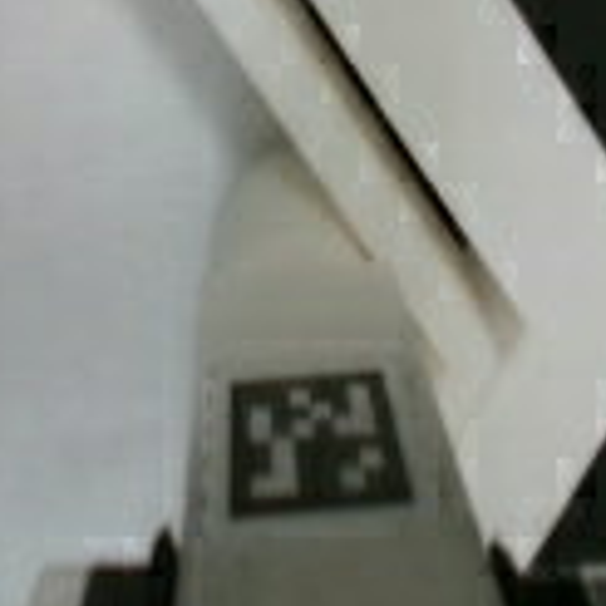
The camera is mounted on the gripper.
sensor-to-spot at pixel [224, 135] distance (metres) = 0.152
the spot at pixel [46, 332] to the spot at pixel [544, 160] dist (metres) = 0.099
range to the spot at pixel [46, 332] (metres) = 0.160
